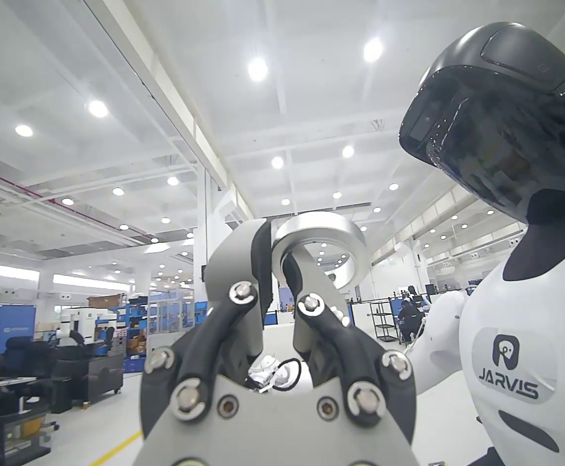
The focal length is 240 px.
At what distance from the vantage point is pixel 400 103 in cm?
494.7

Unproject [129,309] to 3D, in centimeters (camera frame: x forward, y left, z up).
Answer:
(628.4, 427.1, -213.7)

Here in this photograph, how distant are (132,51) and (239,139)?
258.3 centimetres

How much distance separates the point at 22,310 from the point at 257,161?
598.8 cm

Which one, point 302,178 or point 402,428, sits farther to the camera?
point 302,178

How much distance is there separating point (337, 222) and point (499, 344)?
0.817 feet

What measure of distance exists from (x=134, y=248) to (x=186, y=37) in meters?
6.451

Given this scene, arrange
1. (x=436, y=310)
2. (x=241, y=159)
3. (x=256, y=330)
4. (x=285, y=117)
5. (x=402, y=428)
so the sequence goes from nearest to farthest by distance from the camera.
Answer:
(x=402, y=428), (x=256, y=330), (x=436, y=310), (x=285, y=117), (x=241, y=159)

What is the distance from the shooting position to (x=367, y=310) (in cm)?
701.9

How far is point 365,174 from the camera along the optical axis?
687.9cm

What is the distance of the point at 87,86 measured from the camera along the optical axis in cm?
381.6

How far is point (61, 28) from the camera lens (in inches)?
119.30

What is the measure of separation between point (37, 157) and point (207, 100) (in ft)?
13.533

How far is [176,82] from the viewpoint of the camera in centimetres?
426.2

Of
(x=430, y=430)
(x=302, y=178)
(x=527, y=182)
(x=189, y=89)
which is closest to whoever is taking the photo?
(x=527, y=182)

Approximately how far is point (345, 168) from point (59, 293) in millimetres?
9289

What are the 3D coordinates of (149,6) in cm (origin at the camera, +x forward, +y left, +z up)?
(322.1, 192.4, 328.8)

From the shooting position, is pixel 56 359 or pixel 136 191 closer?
pixel 56 359

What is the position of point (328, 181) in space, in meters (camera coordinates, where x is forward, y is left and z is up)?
(7.080, -1.366, 1.537)

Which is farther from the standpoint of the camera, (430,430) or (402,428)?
(430,430)

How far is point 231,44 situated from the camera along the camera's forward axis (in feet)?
12.512

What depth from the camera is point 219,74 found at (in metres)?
4.211

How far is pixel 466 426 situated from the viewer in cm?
193.2
